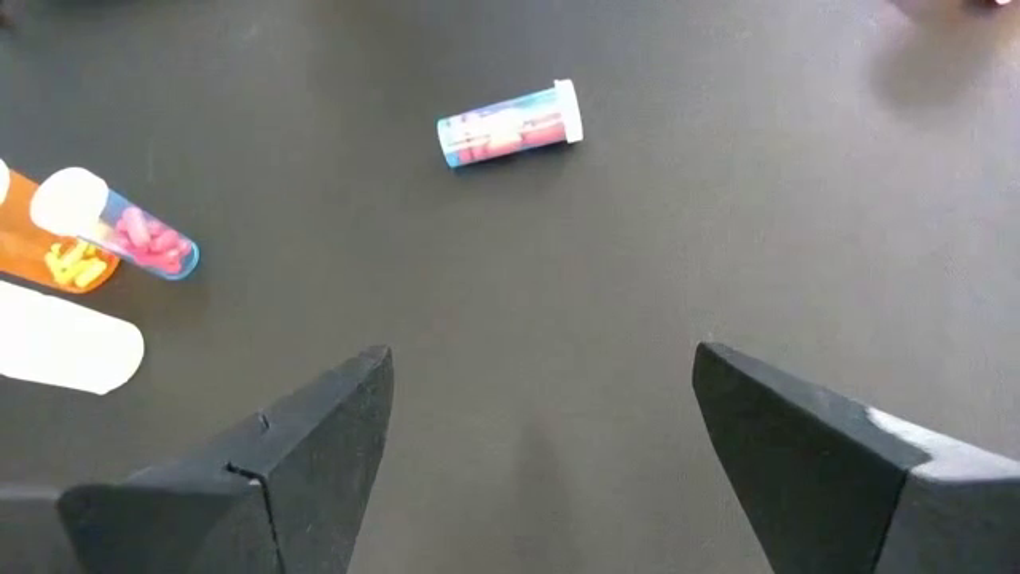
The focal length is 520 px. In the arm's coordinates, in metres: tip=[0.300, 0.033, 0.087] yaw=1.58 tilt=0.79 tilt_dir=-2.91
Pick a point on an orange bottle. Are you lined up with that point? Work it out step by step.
Orange bottle: at (43, 257)
Going straight down, the gripper lands at: (588, 431)
Gap right in the image ~ -0.241 m
Gap up in the image ~ 0.078 m
Image right, in the arm's axes = (cos(yaw), sin(yaw)) = (cos(1.58), sin(1.58)) = (-0.009, 1.000)
Image up, in the arm's axes = (-sin(yaw), cos(yaw)) = (-1.000, -0.009)
Move = gap right * image right + gap up * image up = -0.241 * (-0.009, 1.000) + 0.078 * (-1.000, -0.009) = (-0.076, -0.242) m
New position = tip + move = (0.300, 0.033) + (-0.076, -0.242) = (0.224, -0.209) m
Distance to move = sqrt((-0.076)**2 + (-0.242)**2) = 0.254 m
Lined up (within 0.02 m)? 0.254 >= 0.02, so no
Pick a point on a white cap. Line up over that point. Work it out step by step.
White cap: at (69, 200)
Going straight down, the gripper lands at: (588, 431)
Gap right in the image ~ -0.189 m
Gap up in the image ~ 0.082 m
Image right, in the arm's axes = (cos(yaw), sin(yaw)) = (cos(1.58), sin(1.58)) = (-0.009, 1.000)
Image up, in the arm's axes = (-sin(yaw), cos(yaw)) = (-1.000, -0.009)
Move = gap right * image right + gap up * image up = -0.189 * (-0.009, 1.000) + 0.082 * (-1.000, -0.009) = (-0.080, -0.190) m
New position = tip + move = (0.300, 0.033) + (-0.080, -0.190) = (0.220, -0.157) m
Distance to move = sqrt((-0.080)**2 + (-0.190)**2) = 0.206 m
Lined up already (within 0.02 m)? 0.206 >= 0.02, so no
